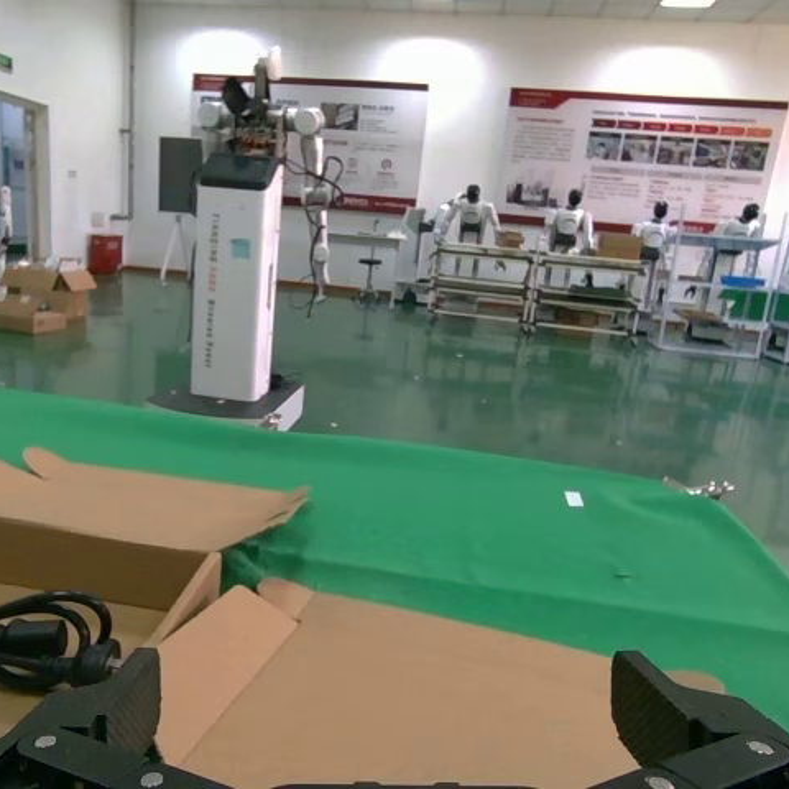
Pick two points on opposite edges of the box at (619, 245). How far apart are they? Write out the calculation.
Real size ≈ 37.5 cm
Edge pixels: (598, 243), (640, 248)
Apparent size = √((640 − 598)² + (248 − 243)²) = 42 px
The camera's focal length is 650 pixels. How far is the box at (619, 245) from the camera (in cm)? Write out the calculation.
Distance = focal length × real size / apparent size = 650 × 37.5 / 42 = 580.4 cm
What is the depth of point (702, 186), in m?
6.063
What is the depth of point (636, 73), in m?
5.925
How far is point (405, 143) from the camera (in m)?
6.397
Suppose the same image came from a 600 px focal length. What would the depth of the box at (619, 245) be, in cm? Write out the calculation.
Distance = focal length × real size / apparent size = 600 × 37.5 / 42 = 535.7 cm
